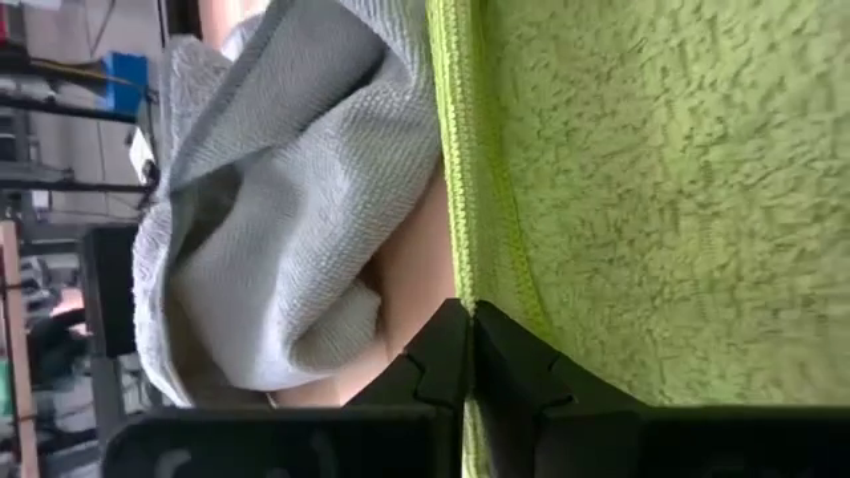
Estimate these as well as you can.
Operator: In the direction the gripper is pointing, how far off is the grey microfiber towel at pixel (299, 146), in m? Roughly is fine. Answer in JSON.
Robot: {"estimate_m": 0.05}
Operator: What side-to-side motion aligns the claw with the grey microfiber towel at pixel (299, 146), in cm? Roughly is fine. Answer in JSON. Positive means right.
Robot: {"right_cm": -5}
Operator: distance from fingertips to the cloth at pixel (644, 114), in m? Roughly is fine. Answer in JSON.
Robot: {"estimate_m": 0.06}
